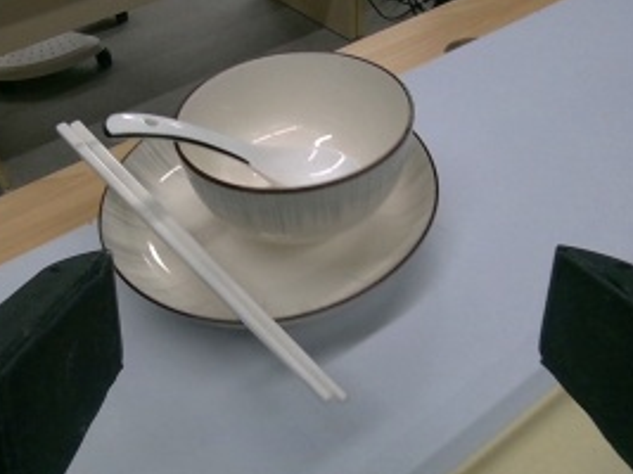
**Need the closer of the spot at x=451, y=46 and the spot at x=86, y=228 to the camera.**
spot at x=86, y=228

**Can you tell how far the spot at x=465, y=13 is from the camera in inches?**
19.3

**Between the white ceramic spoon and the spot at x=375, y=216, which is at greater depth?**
spot at x=375, y=216

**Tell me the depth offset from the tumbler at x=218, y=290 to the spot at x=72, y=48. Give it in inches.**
Not visible.

